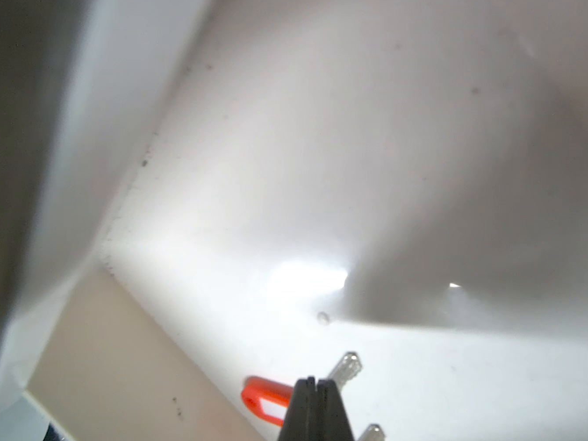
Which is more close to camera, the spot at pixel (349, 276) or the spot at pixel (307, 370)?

the spot at pixel (349, 276)

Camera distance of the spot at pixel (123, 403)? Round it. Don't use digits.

fourteen centimetres

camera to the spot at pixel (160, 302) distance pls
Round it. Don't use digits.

sixteen centimetres

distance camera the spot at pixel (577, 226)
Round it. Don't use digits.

seven centimetres

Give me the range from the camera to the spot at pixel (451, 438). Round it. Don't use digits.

eleven centimetres

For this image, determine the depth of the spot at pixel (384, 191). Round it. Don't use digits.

eight centimetres

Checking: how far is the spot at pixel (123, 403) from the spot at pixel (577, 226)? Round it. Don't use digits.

eighteen centimetres

